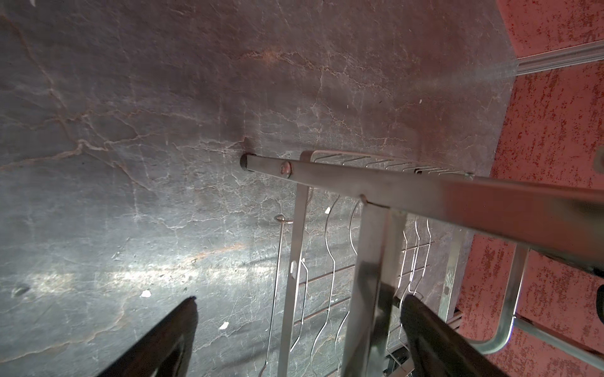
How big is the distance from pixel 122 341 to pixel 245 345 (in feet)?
0.37

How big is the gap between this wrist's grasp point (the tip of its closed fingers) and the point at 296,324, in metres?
0.20

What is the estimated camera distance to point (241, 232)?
8.05 inches

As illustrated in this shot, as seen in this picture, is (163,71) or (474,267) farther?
(474,267)

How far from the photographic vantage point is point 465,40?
15.85 inches

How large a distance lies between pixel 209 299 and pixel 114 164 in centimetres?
13.1

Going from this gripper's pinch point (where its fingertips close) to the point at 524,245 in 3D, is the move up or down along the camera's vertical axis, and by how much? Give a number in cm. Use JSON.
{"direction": "up", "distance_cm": 3.6}

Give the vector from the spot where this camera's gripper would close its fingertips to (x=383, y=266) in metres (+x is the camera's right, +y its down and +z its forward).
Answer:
(0.032, -0.022, -0.014)

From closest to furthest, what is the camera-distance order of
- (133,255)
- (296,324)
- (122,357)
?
(122,357) → (133,255) → (296,324)

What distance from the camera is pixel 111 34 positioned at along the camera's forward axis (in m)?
0.13

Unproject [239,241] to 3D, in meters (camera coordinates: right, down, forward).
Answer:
(-0.058, 0.049, 0.205)

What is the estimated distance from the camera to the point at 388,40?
0.922 ft

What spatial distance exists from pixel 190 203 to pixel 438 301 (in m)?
0.63

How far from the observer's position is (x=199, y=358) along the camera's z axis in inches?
7.86

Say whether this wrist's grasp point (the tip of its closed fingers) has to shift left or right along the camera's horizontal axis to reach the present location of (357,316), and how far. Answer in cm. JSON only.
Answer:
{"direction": "right", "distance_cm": 2.4}

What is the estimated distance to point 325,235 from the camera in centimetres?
26.8

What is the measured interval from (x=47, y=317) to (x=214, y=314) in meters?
0.11

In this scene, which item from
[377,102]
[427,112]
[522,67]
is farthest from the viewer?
[522,67]

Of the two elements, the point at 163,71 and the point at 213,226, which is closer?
the point at 163,71

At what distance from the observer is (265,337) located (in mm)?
241

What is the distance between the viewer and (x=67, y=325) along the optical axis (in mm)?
143

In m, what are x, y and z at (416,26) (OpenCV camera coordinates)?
(0.172, -0.221, 0.311)

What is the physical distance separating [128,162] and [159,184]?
2.4 cm

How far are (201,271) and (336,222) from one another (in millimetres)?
164

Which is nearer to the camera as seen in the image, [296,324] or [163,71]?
[163,71]

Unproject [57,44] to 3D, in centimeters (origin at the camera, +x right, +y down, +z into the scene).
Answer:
(-13.9, -7.7, 12.2)

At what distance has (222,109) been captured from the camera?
17.7 centimetres
